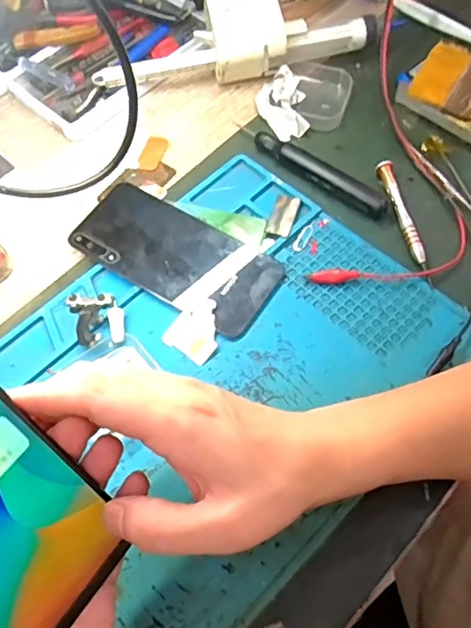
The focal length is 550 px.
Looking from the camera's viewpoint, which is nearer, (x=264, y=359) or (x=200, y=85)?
(x=264, y=359)

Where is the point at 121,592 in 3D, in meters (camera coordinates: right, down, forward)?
(-0.065, 0.161, 0.303)

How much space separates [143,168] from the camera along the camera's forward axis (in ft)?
1.55

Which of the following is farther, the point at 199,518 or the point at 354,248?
the point at 354,248

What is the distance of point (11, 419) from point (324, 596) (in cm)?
20.0

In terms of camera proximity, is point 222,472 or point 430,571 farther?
point 430,571

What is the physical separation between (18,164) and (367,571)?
0.41 meters

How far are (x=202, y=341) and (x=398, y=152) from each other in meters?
0.24

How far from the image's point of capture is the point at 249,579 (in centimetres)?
30.3

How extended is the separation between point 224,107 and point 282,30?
3.01 inches

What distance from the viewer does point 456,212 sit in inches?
17.15

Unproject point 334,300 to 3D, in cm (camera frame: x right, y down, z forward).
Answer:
(7.1, -0.8, 39.8)

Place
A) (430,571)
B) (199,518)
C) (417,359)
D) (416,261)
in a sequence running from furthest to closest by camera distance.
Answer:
(430,571) > (416,261) > (417,359) > (199,518)

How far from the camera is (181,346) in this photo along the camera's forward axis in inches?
15.03

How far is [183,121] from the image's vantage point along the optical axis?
1.656 ft

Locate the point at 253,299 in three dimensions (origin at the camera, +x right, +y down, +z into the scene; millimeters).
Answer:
(13, -9, 395)

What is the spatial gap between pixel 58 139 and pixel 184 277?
0.609ft

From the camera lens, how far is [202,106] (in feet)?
1.69

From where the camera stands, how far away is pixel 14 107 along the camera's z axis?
1.709 ft

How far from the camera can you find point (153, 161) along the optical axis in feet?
1.56

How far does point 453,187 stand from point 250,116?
0.18m

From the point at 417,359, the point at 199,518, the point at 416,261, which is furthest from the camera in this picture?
the point at 416,261

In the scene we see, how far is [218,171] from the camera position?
45.9cm
